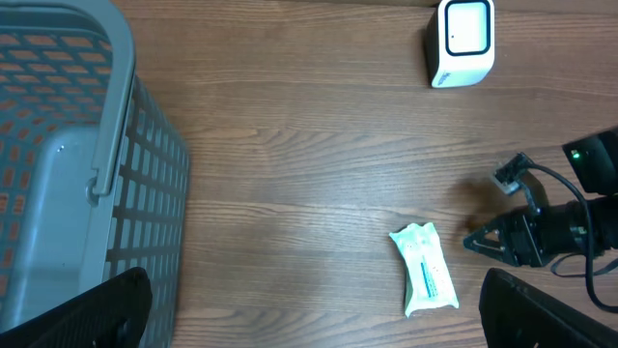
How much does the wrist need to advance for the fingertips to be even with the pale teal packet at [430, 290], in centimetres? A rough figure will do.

27 cm

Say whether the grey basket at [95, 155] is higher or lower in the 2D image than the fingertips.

higher

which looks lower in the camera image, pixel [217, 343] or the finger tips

pixel [217, 343]

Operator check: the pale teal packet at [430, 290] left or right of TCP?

right

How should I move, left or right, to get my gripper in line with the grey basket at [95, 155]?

left

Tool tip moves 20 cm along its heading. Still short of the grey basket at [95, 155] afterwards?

no

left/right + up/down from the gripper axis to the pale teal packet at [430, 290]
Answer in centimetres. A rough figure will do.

17 cm right / 28 cm down

